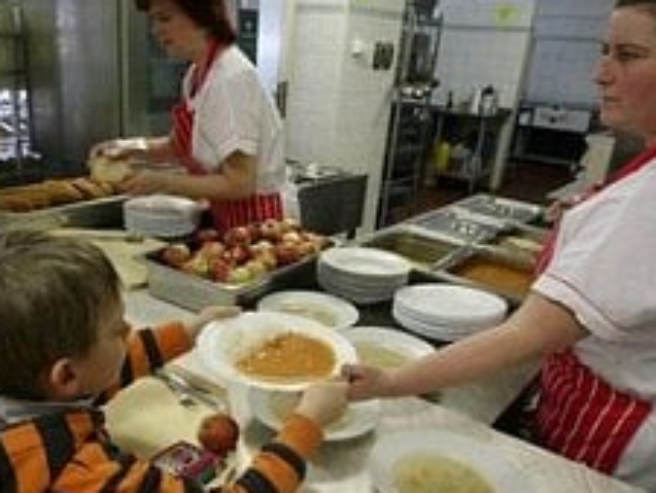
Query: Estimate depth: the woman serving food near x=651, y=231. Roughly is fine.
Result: 1.0m
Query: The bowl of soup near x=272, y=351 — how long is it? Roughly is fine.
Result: 0.3m
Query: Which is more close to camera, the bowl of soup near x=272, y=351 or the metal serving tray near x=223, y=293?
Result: The bowl of soup
